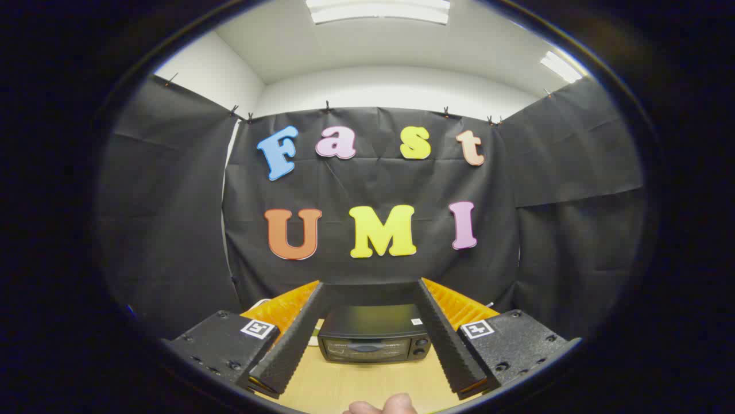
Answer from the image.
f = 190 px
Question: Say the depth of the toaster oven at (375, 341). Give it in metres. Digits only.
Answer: 0.387

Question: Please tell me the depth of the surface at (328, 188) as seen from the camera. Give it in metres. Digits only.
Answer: 0.927

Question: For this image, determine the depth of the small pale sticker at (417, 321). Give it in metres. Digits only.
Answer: 0.493

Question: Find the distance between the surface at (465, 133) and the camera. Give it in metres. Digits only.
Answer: 1.071

